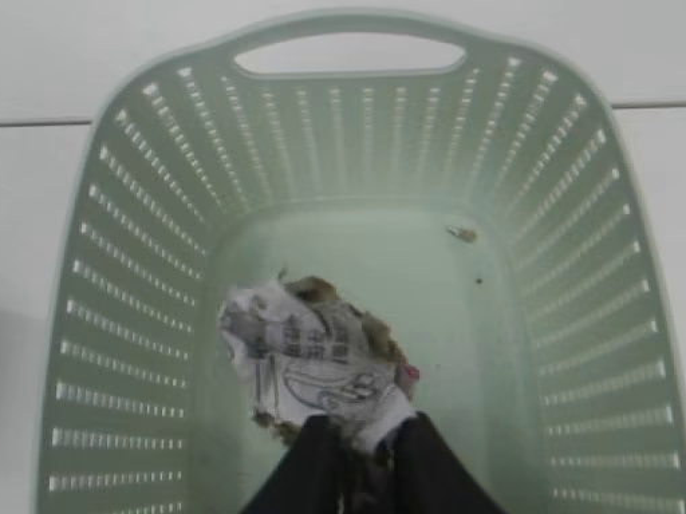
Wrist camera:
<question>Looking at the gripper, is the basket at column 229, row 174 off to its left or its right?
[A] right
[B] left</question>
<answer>B</answer>
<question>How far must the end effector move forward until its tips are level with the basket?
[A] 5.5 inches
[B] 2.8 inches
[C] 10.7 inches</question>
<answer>A</answer>
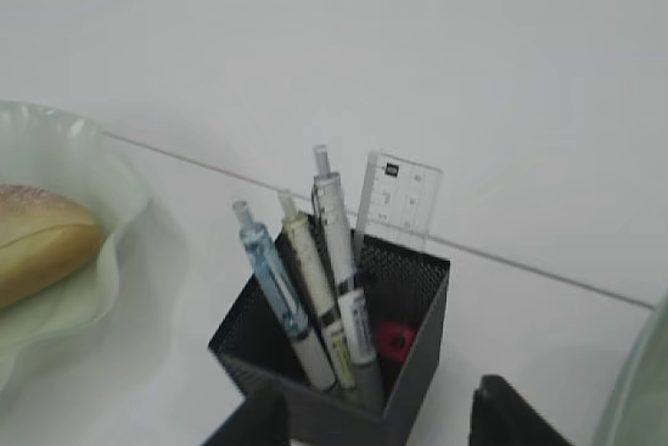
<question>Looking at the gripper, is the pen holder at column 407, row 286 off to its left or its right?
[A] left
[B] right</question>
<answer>B</answer>
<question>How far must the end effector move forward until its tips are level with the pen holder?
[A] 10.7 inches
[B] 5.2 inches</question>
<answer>B</answer>
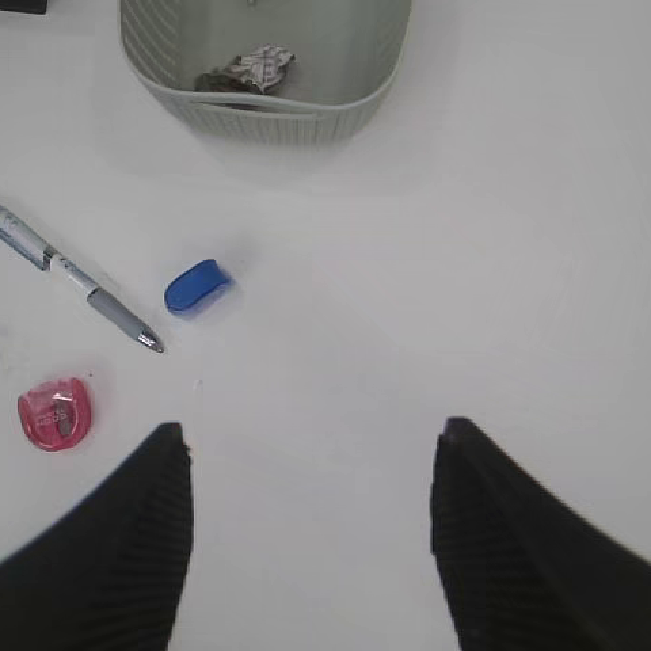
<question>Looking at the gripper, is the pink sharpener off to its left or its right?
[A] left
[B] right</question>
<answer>A</answer>
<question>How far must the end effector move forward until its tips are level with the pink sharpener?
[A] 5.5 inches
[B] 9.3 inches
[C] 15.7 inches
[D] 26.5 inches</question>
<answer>B</answer>
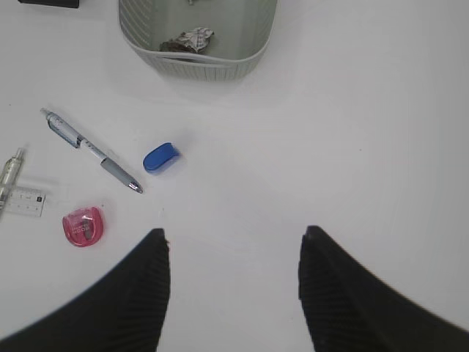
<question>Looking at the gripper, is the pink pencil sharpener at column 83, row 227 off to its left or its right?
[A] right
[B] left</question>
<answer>B</answer>
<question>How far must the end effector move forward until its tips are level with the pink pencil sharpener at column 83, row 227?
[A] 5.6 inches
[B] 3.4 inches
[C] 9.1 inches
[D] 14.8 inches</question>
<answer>C</answer>
